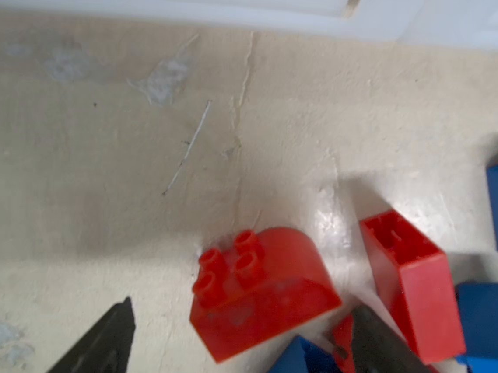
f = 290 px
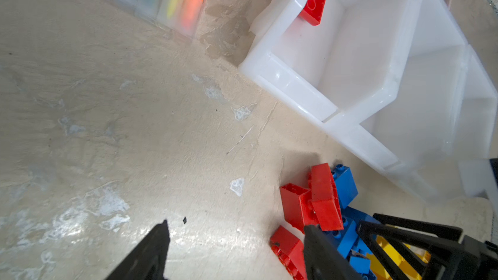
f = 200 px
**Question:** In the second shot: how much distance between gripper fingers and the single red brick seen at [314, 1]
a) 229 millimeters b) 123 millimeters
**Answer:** a)

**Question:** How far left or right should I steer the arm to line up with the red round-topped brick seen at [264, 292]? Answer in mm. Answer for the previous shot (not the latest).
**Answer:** 9 millimeters to the right.

